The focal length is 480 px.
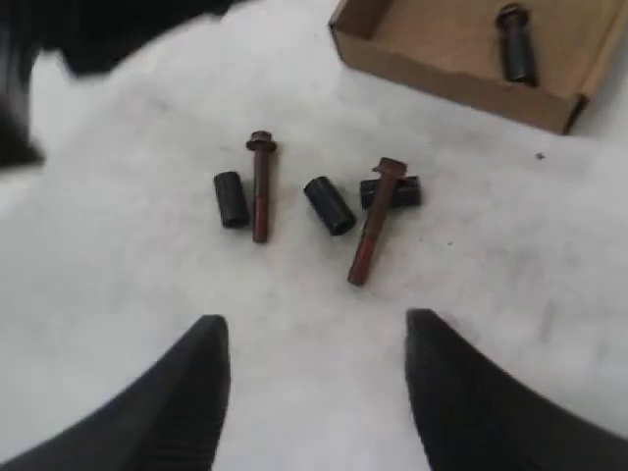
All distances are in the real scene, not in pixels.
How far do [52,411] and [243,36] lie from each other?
281 millimetres

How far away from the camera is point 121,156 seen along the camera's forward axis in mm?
347

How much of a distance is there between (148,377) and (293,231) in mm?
208

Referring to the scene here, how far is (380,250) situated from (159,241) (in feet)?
0.47

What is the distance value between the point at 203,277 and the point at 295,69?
15.7 cm

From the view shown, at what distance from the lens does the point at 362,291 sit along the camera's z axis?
27.0 centimetres

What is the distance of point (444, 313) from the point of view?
0.840ft

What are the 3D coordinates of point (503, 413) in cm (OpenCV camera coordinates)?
(2.9, 3.0, 7.4)

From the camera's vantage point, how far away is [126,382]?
0.934 feet

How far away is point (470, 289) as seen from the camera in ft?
0.84

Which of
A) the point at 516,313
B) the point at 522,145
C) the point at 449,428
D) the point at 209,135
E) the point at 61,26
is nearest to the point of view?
the point at 449,428

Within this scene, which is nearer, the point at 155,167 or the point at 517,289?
the point at 517,289

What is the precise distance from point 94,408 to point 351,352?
0.509 feet

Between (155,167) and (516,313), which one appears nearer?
(516,313)

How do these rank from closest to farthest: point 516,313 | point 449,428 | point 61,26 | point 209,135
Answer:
point 449,428
point 61,26
point 516,313
point 209,135

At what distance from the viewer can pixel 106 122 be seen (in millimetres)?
362

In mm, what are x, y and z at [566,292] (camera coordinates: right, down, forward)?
(128, 40, 246)

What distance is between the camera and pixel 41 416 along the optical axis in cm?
29.0

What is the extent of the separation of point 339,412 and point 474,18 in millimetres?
260

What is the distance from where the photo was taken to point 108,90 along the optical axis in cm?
37.3

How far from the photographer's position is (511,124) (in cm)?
28.7

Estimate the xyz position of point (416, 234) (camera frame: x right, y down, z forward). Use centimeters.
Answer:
(5.8, 1.1, 27.6)
